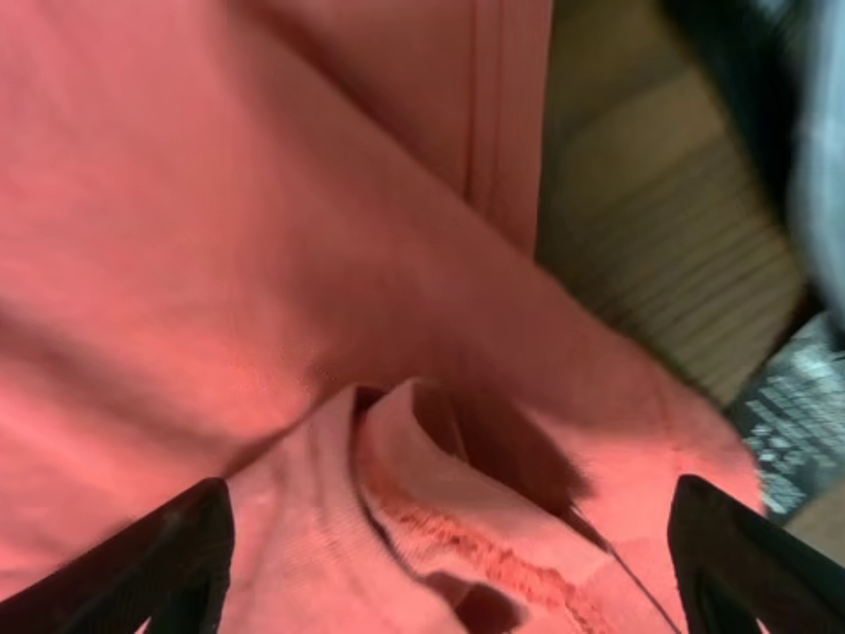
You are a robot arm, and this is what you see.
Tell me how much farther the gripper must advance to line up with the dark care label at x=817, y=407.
39 mm
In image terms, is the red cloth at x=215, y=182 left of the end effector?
yes
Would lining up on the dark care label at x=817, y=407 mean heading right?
yes
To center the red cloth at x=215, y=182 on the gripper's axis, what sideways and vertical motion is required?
left by 56 mm, up by 43 mm
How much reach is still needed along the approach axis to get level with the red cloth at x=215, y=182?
66 mm
